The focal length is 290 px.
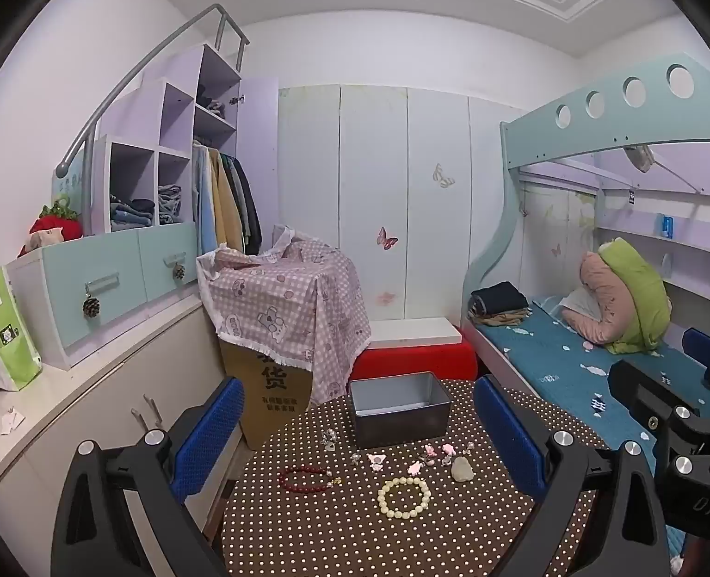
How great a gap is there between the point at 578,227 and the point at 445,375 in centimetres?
148.7

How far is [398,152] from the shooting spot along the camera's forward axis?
5.083ft

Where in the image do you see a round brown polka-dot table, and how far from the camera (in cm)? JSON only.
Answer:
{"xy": [360, 543], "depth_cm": 22.0}

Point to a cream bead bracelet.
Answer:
[403, 497]

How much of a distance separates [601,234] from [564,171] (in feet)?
1.87

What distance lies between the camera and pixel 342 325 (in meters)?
1.22

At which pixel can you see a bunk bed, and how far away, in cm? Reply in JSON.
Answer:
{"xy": [591, 358], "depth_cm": 100.1}

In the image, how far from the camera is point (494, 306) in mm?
1482

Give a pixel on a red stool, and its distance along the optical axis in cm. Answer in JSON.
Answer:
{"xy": [416, 354], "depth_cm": 145.1}

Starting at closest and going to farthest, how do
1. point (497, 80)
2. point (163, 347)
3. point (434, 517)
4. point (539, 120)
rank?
point (434, 517) → point (163, 347) → point (539, 120) → point (497, 80)

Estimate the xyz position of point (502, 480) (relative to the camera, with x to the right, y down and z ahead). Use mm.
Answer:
(197, 256, 282)

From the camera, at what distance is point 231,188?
125.6cm

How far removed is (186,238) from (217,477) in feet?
3.19

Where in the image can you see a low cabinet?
(106,381)

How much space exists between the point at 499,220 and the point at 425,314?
2.577ft

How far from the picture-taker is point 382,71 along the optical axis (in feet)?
4.63

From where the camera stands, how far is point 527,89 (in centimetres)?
139.2

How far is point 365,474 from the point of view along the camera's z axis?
0.33m

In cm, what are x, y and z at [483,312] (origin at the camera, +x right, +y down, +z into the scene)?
(71.4, 13.0, 148.4)

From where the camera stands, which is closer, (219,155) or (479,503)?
(479,503)

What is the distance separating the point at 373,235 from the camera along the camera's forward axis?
167.1 cm

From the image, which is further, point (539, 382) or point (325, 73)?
point (325, 73)

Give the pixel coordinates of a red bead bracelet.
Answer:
(305,479)
